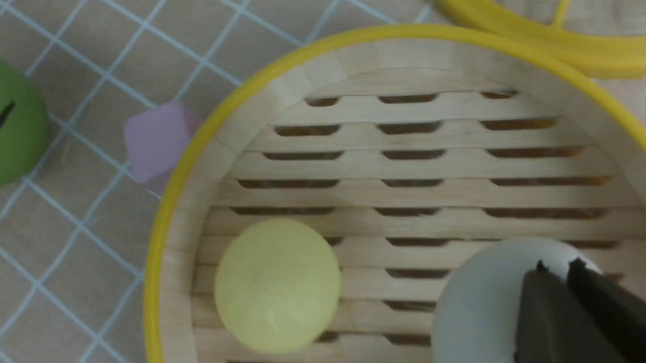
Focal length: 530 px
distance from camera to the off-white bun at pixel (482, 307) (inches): 4.6
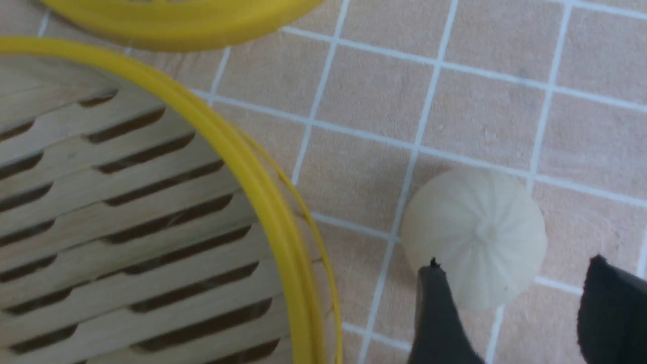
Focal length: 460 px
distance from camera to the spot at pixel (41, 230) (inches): 6.8
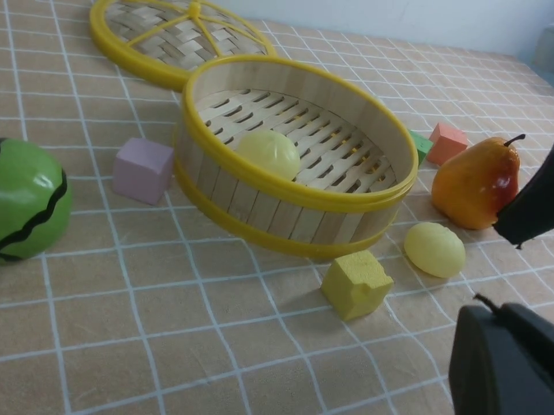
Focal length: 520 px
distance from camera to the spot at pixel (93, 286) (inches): 13.7
